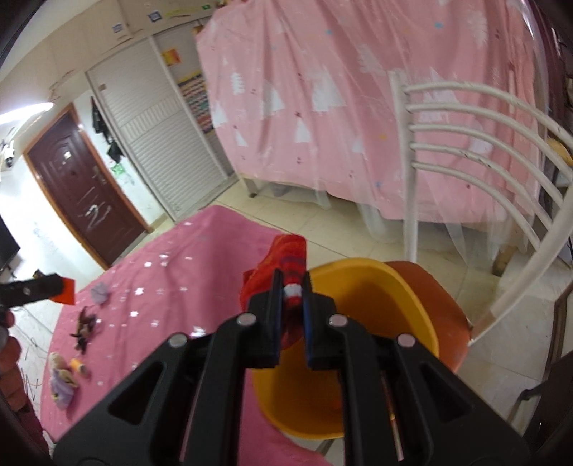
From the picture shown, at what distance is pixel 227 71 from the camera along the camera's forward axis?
1188 mm

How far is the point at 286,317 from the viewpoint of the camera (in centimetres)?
9.6

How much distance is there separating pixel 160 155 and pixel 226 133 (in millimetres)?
816

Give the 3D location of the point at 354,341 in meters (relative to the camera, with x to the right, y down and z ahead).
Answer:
(0.021, 0.039, 0.064)

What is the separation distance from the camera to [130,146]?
1.57m

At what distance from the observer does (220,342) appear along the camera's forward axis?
63 mm

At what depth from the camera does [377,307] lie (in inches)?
12.43

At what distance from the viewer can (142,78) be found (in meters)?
1.40

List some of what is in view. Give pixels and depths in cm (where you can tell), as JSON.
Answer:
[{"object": "brown door", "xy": [82, 194]}, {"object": "small doll", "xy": [63, 380]}, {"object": "red sock-like cloth", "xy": [283, 262], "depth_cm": 11.7}, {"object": "white chair", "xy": [484, 154]}, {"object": "yellow bin", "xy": [380, 287], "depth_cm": 29.3}]

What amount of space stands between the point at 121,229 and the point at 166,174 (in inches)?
43.42

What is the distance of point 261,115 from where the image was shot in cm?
122.6

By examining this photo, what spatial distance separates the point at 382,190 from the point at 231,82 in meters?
1.19

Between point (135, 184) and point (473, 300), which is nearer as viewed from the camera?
point (473, 300)

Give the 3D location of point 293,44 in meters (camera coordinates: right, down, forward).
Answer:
(0.014, -0.878, 0.805)

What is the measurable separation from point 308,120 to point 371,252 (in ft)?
2.45

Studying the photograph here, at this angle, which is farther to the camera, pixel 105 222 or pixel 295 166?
pixel 105 222

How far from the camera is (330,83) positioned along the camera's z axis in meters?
0.83

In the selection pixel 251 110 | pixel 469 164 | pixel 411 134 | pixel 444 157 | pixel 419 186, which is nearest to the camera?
pixel 411 134
